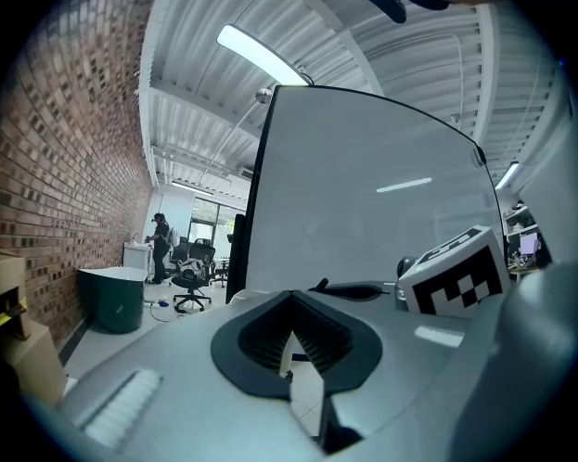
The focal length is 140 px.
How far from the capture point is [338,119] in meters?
0.368

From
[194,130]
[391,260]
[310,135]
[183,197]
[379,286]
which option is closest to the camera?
[379,286]

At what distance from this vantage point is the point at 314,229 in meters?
0.312

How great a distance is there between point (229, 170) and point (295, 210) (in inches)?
134.18

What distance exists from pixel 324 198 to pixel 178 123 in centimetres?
305.3

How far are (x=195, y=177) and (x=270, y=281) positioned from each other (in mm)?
4547

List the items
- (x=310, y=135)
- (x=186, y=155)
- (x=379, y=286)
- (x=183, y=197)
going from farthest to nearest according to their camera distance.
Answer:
(x=183, y=197)
(x=186, y=155)
(x=310, y=135)
(x=379, y=286)

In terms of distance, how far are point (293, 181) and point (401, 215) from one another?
296 mm

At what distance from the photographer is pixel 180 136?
201.2 centimetres

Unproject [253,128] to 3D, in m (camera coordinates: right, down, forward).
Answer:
(-0.577, -1.670, 1.925)

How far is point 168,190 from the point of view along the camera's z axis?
3.223 m

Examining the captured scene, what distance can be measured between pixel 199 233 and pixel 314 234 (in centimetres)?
418.8

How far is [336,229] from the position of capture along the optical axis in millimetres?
310

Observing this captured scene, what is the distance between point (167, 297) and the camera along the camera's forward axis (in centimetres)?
193.2

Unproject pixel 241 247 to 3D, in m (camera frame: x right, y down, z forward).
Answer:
(-0.106, 0.037, 0.303)

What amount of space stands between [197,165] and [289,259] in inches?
145.89

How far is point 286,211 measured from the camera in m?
0.321

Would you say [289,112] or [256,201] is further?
[289,112]

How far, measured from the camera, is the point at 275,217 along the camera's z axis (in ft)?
1.048

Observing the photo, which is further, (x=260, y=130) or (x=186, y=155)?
(x=186, y=155)

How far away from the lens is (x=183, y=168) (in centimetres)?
302.9

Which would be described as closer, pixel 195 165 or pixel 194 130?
pixel 194 130

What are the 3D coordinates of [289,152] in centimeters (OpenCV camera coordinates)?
(0.3, -21.3, 34.9)
